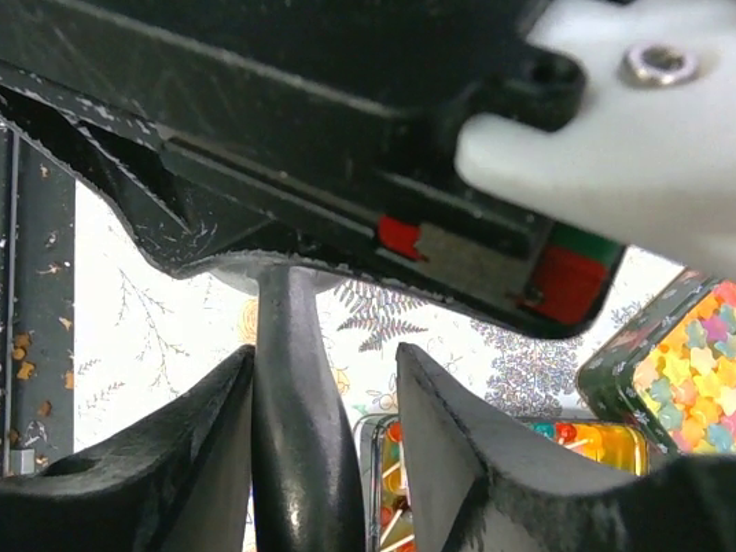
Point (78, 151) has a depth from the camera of 4.6in.
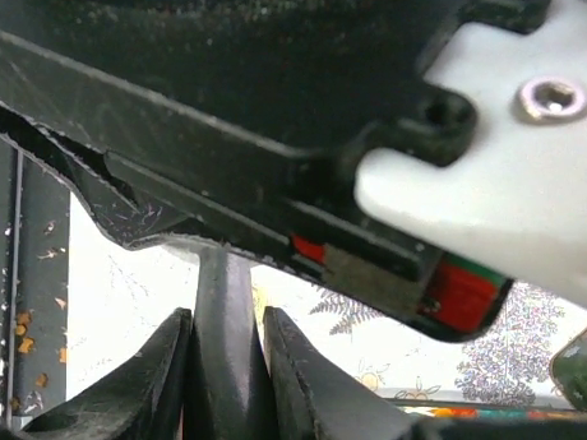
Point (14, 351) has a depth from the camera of 13.3in.
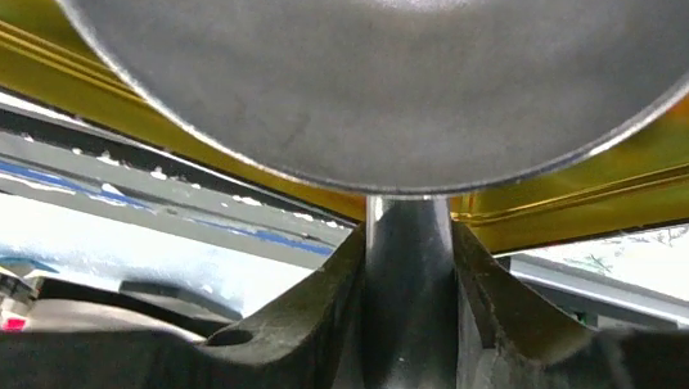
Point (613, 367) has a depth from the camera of 1.3in.
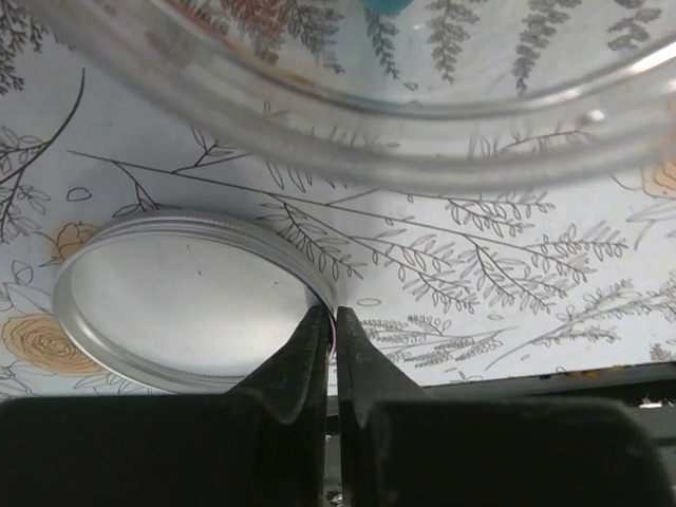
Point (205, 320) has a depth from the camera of 6.0in.
